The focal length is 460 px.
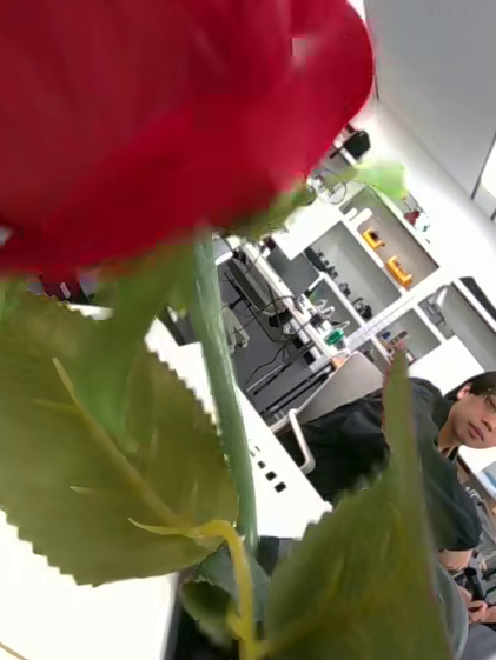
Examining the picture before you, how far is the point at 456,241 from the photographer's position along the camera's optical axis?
4417 millimetres

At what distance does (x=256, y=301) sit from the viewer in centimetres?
358.2

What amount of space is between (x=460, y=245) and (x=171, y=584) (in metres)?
4.539

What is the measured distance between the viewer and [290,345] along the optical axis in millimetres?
3539

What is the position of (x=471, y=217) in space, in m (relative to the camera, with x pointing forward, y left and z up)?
(4.417, -2.161, 1.096)

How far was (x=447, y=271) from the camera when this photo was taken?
4364 mm

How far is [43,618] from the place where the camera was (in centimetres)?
40.9

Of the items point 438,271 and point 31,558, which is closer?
point 31,558

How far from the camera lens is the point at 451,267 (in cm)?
436.4

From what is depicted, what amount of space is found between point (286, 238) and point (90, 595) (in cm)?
265.5

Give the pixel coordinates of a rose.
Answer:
(143, 85)

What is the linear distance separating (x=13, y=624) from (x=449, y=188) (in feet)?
16.245

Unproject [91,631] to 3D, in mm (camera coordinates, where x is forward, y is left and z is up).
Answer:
(437, 148, -285)

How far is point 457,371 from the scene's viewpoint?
3.498 metres

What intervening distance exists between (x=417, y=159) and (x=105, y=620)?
5026 millimetres

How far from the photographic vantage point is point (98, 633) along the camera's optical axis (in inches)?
17.36
